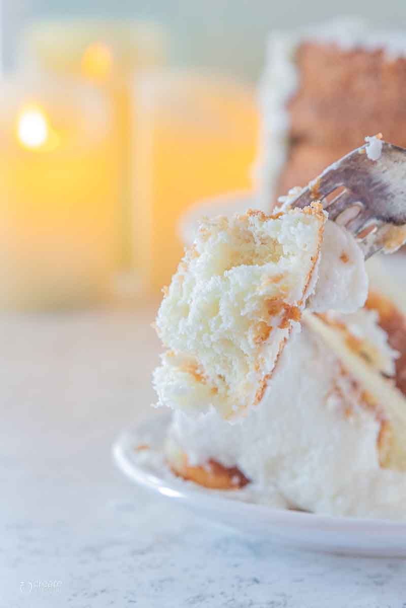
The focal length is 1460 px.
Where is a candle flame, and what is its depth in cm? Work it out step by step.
Pixel: (35, 130)
Edges: (22, 110), (49, 149)
Apparent size = sqrt((49 - 22)^2 + (149 - 110)^2) = 47 px
Physical size: about 2.2 cm
Distance from the camera = focal length * physical size / apparent size = 1460 * 2.2 / 47 = 68.3 cm
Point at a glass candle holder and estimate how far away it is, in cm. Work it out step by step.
Pixel: (103, 70)
Edges: (85, 21), (129, 270)
Apparent size = sqrt((129 - 85)^2 + (270 - 21)^2) = 253 px
Physical size: about 12.7 cm
Distance from the camera = focal length * physical size / apparent size = 1460 * 12.7 / 253 = 73.3 cm
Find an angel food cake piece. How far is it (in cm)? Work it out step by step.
Pixel: (236, 309)
Edges: (181, 409), (289, 210)
Apparent size = sqrt((289 - 181)^2 + (409 - 210)^2) = 226 px
Physical size: about 5.6 cm
Distance from the camera = focal length * physical size / apparent size = 1460 * 5.6 / 226 = 36.2 cm
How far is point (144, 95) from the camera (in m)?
0.71
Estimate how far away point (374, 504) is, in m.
0.40
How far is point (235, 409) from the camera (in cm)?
35.9
